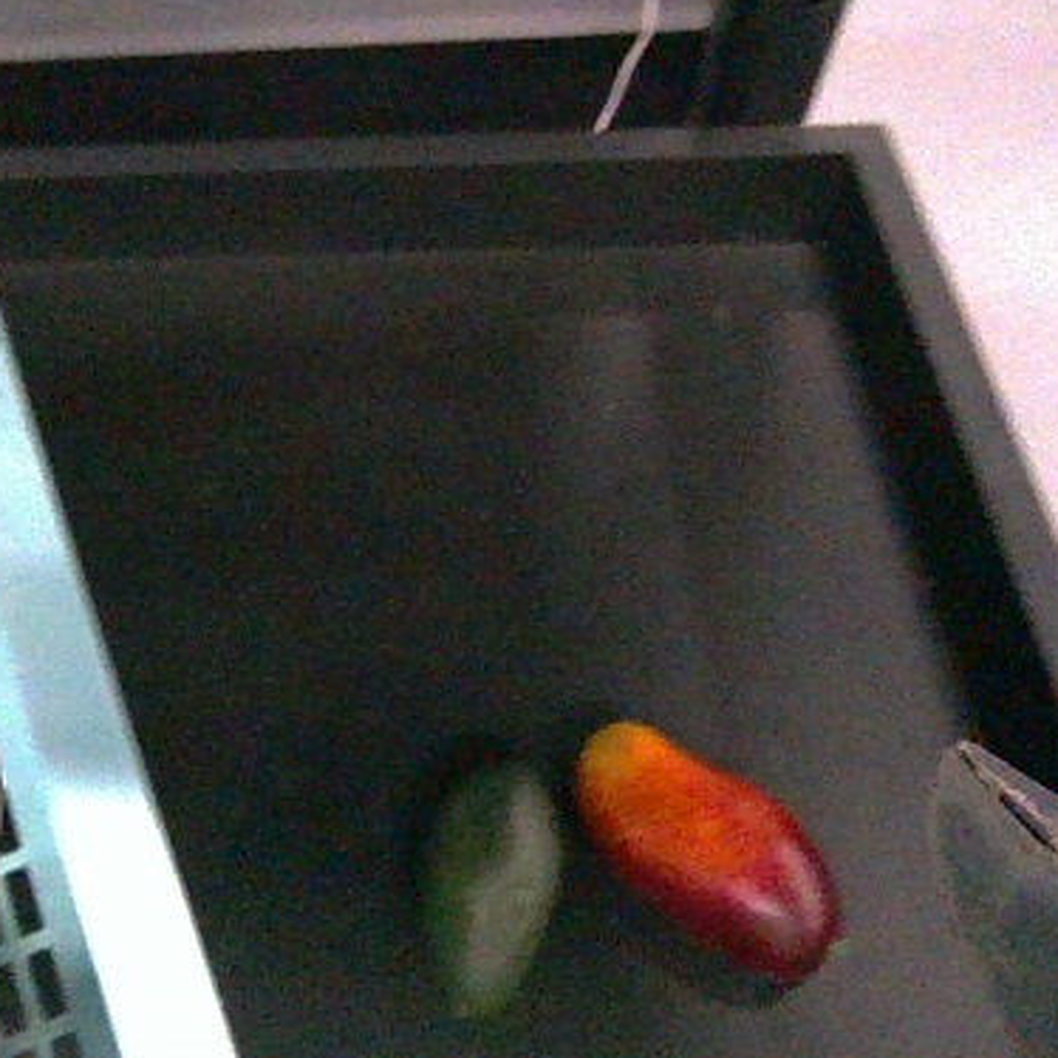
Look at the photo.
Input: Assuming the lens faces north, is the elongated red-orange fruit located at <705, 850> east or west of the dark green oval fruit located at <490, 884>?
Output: East.
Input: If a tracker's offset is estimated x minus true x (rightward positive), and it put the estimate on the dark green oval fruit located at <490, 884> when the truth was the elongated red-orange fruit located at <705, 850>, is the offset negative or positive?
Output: Negative.
